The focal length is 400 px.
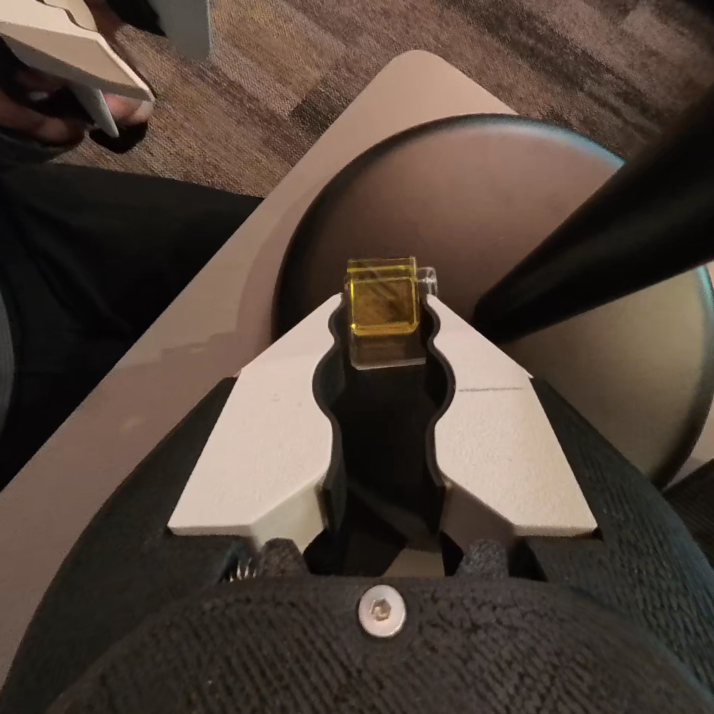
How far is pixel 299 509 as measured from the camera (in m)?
0.071

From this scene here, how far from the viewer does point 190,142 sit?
98.8cm

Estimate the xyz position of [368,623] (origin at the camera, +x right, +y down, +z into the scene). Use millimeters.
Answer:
(2, 34, 53)

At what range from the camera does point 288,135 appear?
0.974m

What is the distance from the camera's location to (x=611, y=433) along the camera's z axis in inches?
7.44

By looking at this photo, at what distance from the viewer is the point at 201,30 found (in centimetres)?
22.7

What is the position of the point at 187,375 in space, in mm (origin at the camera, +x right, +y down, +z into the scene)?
(-96, 10, 240)

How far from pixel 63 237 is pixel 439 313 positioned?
412mm

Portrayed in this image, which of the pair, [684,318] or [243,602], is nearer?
[243,602]

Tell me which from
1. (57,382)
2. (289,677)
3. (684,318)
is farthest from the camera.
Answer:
(57,382)

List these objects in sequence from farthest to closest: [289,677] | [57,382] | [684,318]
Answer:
[57,382]
[684,318]
[289,677]

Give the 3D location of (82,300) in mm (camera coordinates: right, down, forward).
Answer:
(-257, -56, 397)

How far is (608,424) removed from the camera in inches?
7.45

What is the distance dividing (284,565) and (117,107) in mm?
295

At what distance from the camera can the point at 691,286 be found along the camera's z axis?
191mm

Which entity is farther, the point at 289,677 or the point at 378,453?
the point at 378,453

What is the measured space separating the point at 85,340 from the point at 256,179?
707mm

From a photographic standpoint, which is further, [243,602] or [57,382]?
[57,382]

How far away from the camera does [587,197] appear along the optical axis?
198 mm

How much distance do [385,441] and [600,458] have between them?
13.1 cm

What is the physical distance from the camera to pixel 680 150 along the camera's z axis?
6.2cm

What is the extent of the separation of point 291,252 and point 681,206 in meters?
0.178

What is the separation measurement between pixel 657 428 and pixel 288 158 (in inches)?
39.10
